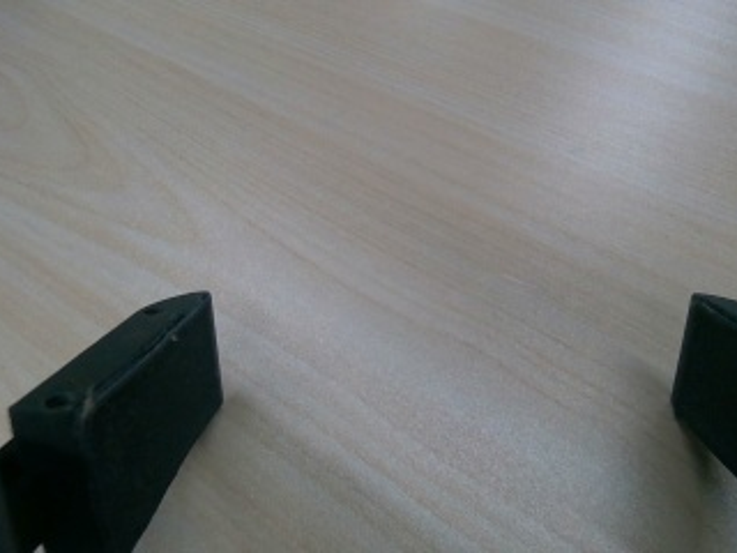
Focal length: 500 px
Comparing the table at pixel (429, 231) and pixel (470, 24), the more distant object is pixel (470, 24).
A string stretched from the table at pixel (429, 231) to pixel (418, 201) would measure 10 mm.
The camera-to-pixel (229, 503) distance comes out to 88 mm.
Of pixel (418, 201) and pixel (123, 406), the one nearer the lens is pixel (123, 406).
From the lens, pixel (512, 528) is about 83 mm away.
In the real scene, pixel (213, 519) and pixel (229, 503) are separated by 3 mm, point to point.
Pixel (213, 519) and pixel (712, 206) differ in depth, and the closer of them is pixel (213, 519).
